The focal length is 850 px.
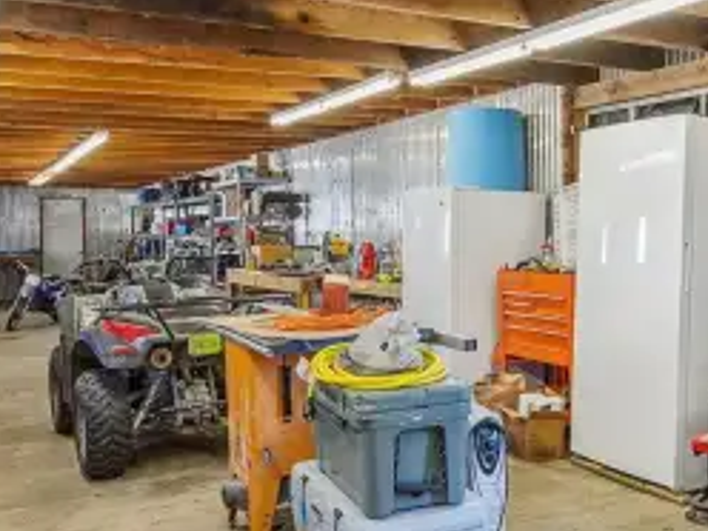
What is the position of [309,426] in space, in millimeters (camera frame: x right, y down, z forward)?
(-184, 708, 3808)

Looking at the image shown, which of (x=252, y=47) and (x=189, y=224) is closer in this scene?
(x=252, y=47)

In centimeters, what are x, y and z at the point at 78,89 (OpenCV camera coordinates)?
(-220, -143, 697)

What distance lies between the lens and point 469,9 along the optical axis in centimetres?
459

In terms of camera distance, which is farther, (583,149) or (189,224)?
(189,224)

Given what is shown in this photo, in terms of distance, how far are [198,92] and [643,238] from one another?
13.7ft

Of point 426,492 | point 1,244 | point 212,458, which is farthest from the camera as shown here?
point 1,244

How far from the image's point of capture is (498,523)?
138 inches

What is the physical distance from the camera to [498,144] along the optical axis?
652 centimetres

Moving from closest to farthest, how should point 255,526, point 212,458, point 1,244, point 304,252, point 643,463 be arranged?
point 255,526 < point 643,463 < point 212,458 < point 304,252 < point 1,244

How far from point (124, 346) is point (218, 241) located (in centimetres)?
600

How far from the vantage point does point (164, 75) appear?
654 centimetres

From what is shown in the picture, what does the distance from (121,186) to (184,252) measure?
7.45 meters

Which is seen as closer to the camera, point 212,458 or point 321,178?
point 212,458

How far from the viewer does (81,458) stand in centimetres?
524

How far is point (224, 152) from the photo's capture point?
1169 cm

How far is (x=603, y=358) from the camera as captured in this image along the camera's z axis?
4.87 m

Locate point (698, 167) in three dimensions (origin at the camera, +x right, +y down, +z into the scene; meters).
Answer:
(1.83, -0.53, 4.33)

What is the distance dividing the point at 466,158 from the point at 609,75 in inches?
49.0

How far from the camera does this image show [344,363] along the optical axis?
10.3ft

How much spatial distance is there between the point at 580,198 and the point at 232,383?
2338 millimetres

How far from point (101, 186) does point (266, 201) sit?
9265 mm

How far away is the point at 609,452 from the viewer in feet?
15.9
